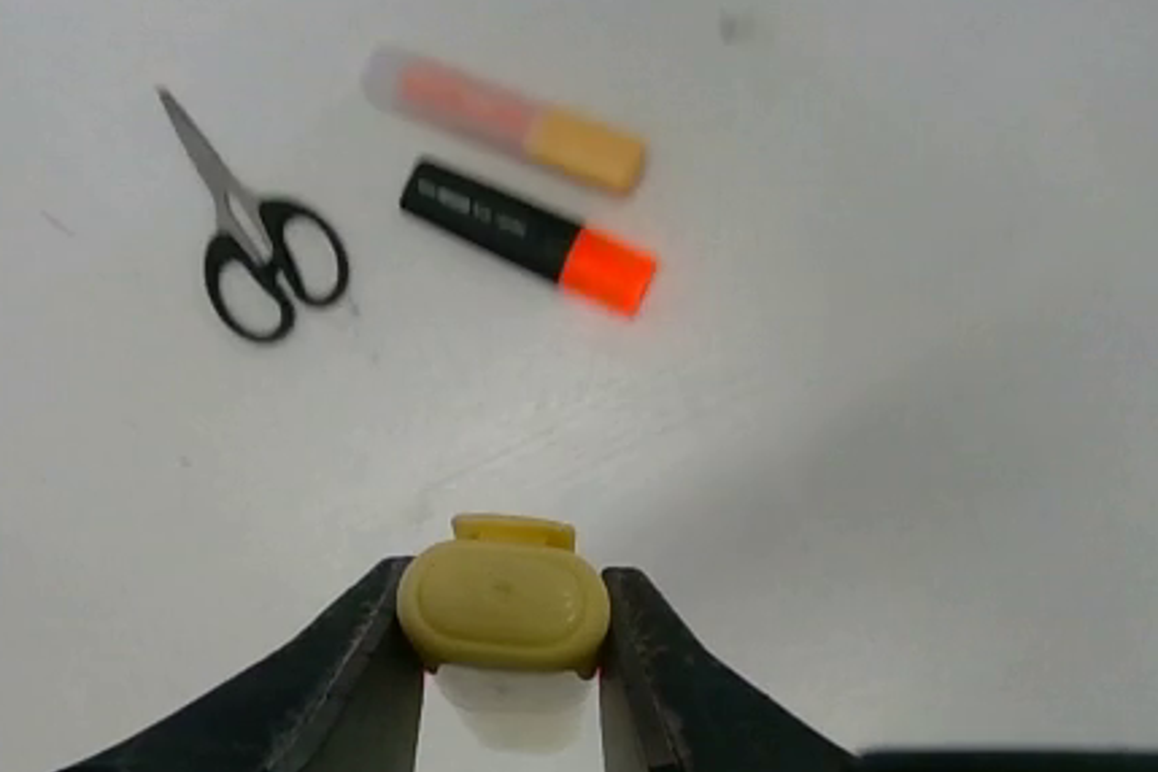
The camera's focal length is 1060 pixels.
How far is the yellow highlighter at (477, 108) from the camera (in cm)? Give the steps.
Actual span ≈ 12.1 cm
Opposite edges: (367, 67), (640, 169)
Apparent span = √((640 - 367)² + (169 - 67)²) = 291 px
Distance = focal length × actual span / apparent span = 1060 × 12.1 / 291 = 44.1 cm
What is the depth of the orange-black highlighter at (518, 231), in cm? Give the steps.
Actual span ≈ 10.4 cm
Opposite edges: (409, 183), (646, 288)
Apparent span = √((646 - 409)² + (288 - 183)²) = 259 px
Distance = focal length × actual span / apparent span = 1060 × 10.4 / 259 = 42.6 cm
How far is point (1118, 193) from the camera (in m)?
0.413
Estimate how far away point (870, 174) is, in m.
0.421
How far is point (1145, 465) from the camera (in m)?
0.412
